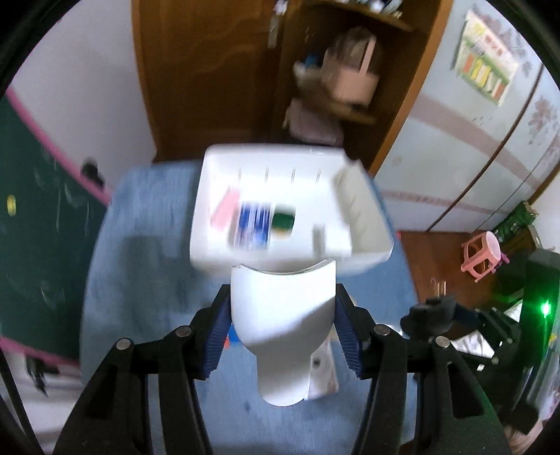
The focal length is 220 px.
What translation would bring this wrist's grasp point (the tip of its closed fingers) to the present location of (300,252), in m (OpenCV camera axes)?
(0.036, -0.001, 0.254)

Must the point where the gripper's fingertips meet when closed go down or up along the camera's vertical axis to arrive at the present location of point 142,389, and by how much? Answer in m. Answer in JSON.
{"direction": "down", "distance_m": 0.021}

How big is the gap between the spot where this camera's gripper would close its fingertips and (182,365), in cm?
8.2

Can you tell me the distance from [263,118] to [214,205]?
1062mm

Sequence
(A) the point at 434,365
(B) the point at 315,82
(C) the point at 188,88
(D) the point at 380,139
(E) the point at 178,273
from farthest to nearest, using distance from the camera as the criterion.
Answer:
(C) the point at 188,88 > (B) the point at 315,82 > (D) the point at 380,139 > (E) the point at 178,273 > (A) the point at 434,365

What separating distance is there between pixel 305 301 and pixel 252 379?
9.82 inches

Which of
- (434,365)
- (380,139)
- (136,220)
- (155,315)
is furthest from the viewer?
(380,139)

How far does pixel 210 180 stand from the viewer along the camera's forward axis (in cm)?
38.3

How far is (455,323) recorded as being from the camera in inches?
6.38

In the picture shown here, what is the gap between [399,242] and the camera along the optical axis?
427mm

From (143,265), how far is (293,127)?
0.88m

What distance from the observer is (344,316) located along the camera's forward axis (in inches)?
3.62

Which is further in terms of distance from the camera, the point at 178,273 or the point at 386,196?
the point at 386,196

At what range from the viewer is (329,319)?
106mm

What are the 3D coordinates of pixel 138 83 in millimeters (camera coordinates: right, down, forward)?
(-836, -884, 820)

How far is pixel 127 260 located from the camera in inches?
13.01

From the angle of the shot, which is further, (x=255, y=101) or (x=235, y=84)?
(x=255, y=101)

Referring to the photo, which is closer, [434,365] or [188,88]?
[434,365]

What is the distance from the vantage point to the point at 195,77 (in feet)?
3.01

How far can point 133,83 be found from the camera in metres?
0.77

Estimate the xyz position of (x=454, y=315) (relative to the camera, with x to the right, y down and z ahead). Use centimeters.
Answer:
(18.8, 8.8, 16.3)

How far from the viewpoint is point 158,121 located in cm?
112.0

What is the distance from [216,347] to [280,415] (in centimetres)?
27.4

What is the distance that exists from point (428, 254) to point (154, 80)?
82.57 inches

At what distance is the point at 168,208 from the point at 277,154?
0.819 ft

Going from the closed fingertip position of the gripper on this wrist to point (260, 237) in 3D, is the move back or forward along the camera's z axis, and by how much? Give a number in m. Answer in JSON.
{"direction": "forward", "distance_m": 0.223}

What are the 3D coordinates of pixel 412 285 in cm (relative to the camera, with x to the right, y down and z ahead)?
(27.2, 10.6, 37.6)
